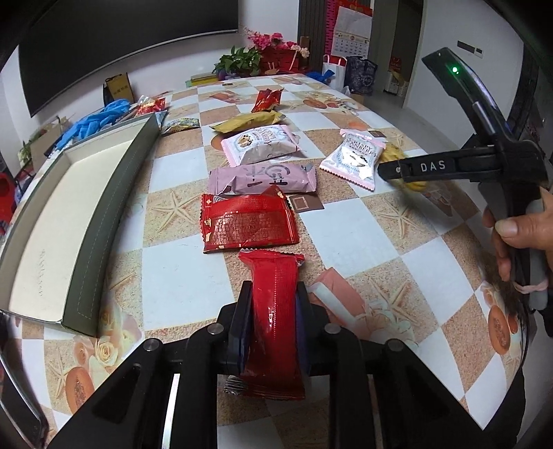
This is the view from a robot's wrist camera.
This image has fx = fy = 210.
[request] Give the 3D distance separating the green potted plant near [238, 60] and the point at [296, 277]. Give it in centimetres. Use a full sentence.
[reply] As the crow flies, the green potted plant near [238, 60] to the point at [296, 277] is 139.9 cm.
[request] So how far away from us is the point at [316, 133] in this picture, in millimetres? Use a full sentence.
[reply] In camera coordinates, the point at [316, 133] has a depth of 246 mm.
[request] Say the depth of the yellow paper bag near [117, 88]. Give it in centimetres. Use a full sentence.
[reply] The distance between the lens and the yellow paper bag near [117, 88] is 85.0 cm.
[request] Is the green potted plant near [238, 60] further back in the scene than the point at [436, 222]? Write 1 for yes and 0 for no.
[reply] 1
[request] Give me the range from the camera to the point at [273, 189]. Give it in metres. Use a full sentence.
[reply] Seen from the camera, the point at [273, 189] lies at a depth of 0.151 m.
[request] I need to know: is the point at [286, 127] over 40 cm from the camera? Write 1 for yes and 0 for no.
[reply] 0
